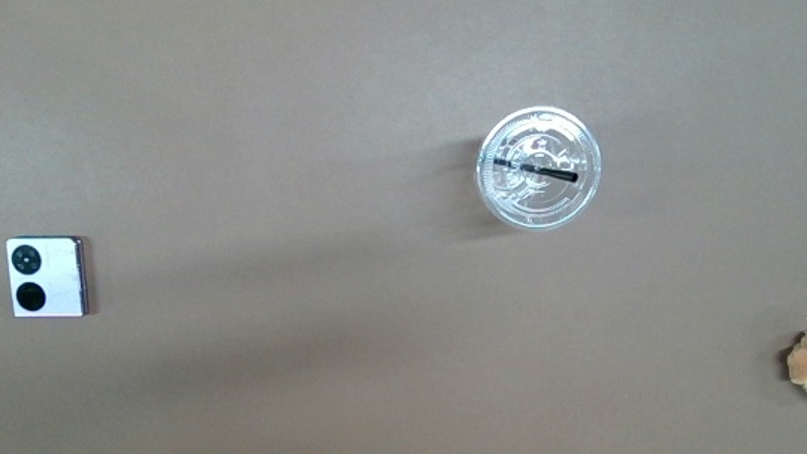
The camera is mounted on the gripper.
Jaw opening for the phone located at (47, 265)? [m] 0.08m
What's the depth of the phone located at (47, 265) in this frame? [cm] 61cm
